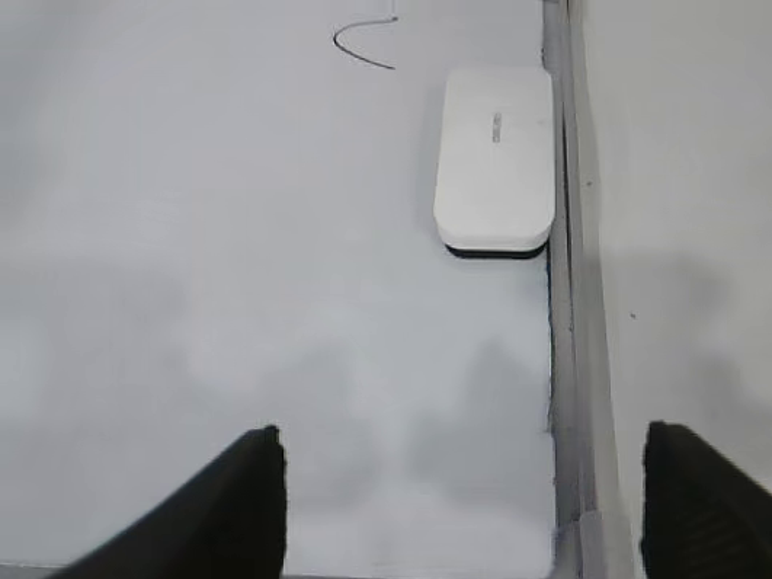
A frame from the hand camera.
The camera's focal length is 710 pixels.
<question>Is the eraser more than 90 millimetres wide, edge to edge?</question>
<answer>nope</answer>
